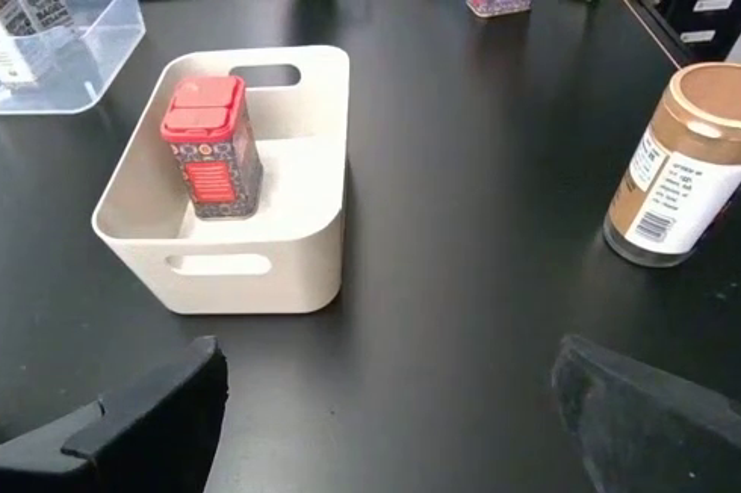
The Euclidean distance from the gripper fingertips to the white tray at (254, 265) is 7.6 in.
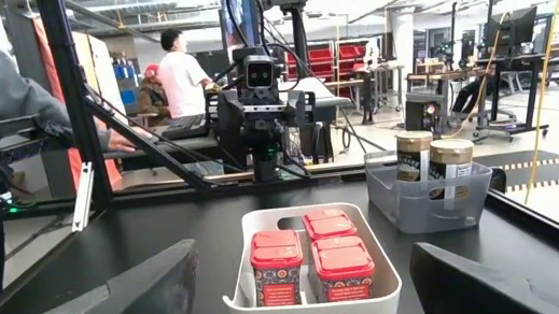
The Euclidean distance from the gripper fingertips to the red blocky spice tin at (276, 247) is 9.1 in.
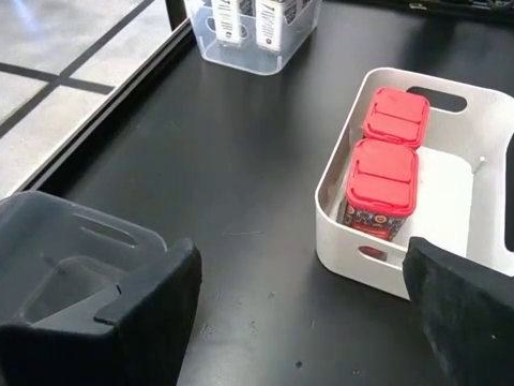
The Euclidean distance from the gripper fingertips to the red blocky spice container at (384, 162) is 6.7 in.
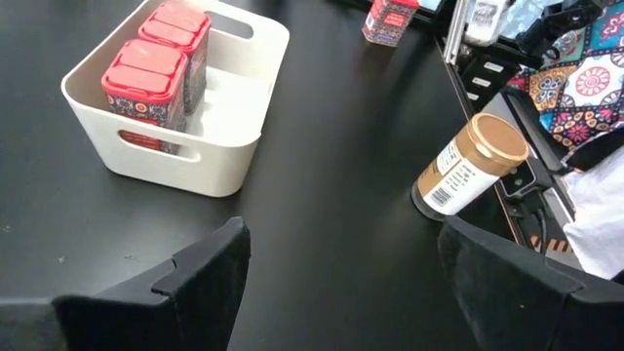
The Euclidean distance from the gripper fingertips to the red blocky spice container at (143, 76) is 8.1 in.
